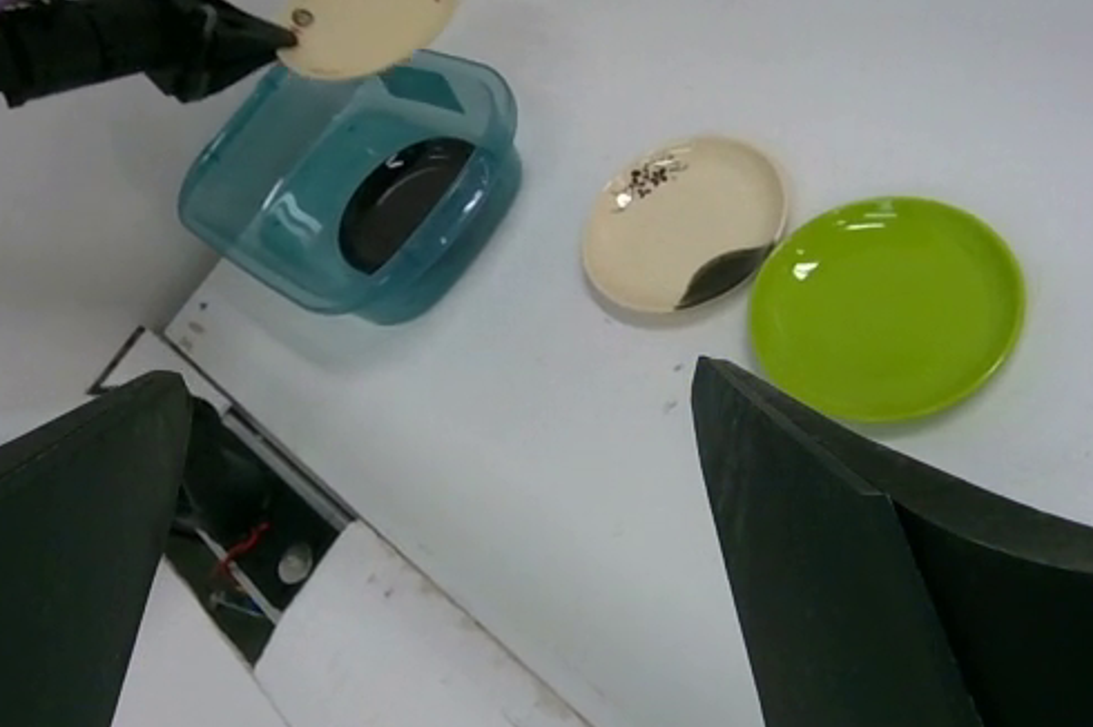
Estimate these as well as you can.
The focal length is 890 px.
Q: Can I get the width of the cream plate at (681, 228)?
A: 5.9in
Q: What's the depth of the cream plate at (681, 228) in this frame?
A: 24.9in
